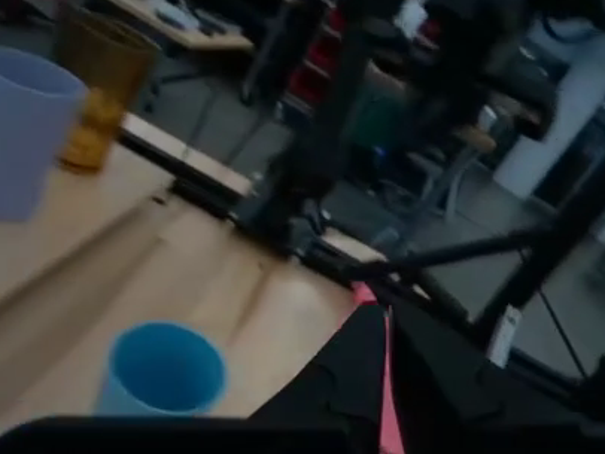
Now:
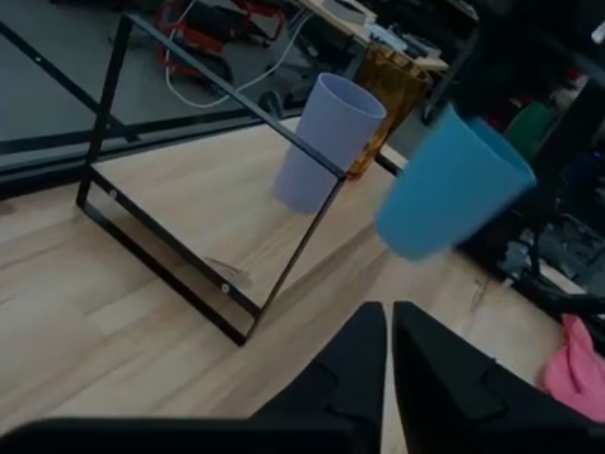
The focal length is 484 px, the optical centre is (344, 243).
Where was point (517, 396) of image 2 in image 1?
on the gripper
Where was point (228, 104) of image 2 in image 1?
hidden
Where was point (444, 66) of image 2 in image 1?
[247, 44]
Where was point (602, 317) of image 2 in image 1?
[394, 277]
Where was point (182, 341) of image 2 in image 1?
out of view
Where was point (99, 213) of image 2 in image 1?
out of view
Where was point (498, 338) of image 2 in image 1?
[280, 322]
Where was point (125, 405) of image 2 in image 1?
out of view
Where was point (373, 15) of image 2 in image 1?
out of view
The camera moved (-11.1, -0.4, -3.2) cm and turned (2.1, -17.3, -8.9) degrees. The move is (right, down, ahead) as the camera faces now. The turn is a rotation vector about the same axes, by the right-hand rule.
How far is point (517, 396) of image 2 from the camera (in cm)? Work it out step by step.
Same point in image 1: it moves with the camera, so can't triangulate
Estimated depth ≈ 6.3 cm
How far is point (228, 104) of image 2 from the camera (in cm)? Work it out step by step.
Same point in image 1: hidden, so can't triangulate
Estimated depth ≈ 280.8 cm
